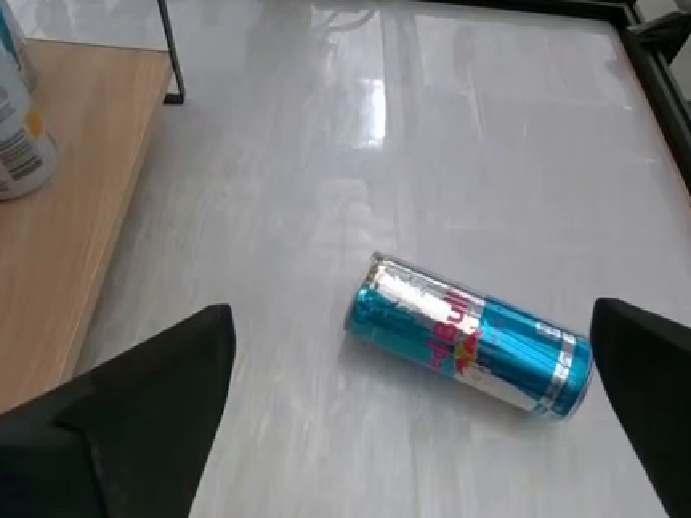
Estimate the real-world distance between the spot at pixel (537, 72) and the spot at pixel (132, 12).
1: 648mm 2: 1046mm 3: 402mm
3: 402mm
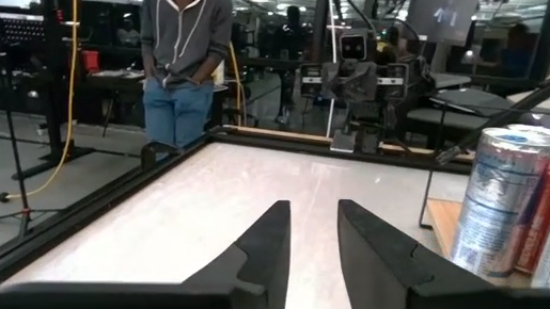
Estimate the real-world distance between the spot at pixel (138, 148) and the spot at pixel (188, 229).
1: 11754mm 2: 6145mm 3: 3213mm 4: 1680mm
3: 3213mm
